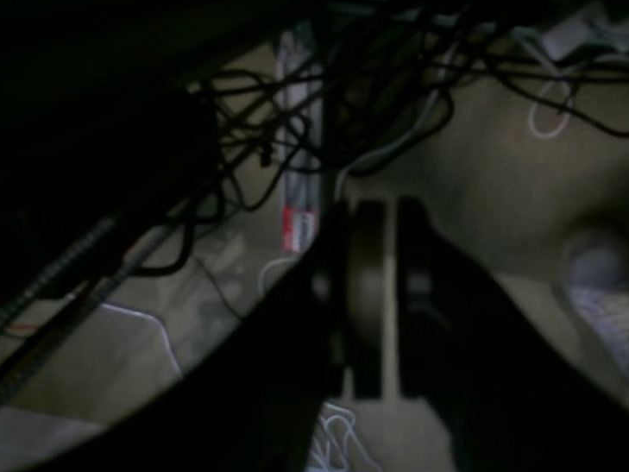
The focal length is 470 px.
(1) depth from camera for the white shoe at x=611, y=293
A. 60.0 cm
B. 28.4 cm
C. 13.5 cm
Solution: A.
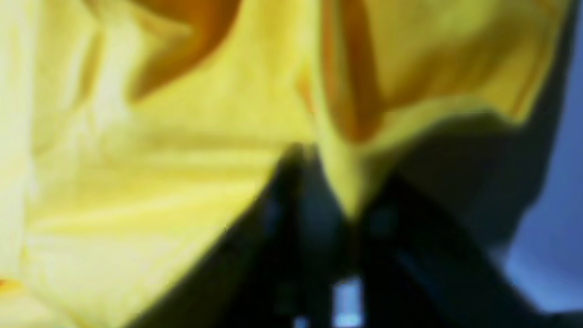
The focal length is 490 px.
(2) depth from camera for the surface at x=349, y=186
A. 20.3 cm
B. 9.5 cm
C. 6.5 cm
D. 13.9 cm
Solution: B.
